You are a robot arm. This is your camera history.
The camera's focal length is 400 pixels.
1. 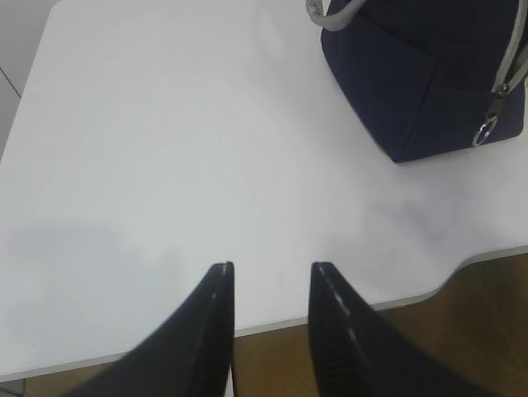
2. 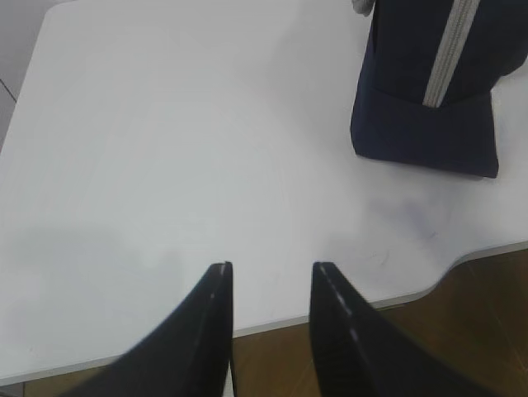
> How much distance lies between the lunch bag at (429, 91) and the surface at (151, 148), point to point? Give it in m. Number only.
0.286
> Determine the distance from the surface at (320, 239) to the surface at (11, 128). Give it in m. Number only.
0.387
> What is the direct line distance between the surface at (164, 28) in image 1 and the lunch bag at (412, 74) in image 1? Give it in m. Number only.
0.410
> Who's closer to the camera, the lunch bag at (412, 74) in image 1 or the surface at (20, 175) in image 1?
lunch bag at (412, 74) in image 1
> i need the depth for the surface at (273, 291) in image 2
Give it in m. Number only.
0.331
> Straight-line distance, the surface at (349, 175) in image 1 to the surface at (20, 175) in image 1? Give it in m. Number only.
0.341
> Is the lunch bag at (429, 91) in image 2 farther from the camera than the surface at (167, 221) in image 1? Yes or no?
No.
